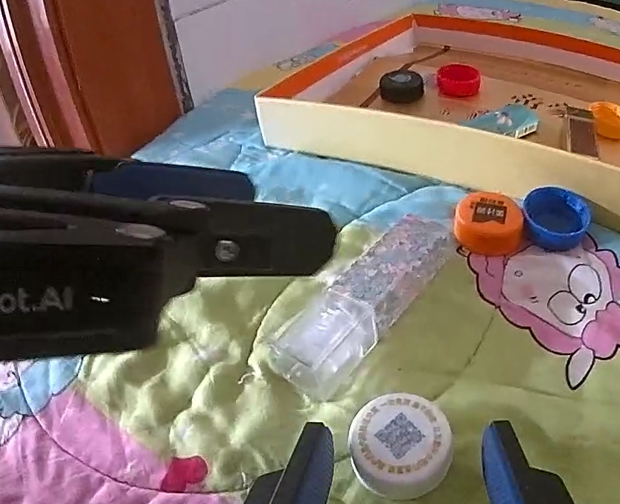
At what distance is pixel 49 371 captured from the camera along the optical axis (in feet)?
0.587

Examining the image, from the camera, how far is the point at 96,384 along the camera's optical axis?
0.553ft

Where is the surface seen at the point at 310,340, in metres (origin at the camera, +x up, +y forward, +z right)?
(-0.028, 0.144, 0.000)

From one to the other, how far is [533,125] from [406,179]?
90 millimetres

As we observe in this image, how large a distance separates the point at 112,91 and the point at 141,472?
0.874 ft

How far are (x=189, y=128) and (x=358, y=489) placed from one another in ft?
0.934

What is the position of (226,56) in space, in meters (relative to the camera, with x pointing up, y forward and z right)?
(0.172, 0.374, -0.080)

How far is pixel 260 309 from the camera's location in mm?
181

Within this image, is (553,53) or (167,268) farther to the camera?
(553,53)

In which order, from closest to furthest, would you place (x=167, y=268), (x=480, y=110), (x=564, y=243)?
(x=167, y=268) → (x=564, y=243) → (x=480, y=110)

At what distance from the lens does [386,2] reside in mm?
556

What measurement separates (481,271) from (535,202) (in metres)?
0.046

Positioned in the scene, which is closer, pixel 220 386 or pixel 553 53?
pixel 220 386

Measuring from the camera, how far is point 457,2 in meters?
0.592

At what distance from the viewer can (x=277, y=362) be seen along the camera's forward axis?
14.9 centimetres

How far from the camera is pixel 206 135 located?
1.028 feet

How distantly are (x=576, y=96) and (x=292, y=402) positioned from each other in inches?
11.65

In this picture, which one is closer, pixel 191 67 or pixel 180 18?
pixel 180 18

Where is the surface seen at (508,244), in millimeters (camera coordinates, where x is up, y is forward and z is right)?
(4, 175, 81)

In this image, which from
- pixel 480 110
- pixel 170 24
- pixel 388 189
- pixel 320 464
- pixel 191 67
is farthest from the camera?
pixel 191 67

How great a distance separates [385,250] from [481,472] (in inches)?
3.35

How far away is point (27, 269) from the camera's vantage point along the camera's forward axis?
0.186 ft

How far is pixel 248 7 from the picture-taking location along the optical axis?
373mm
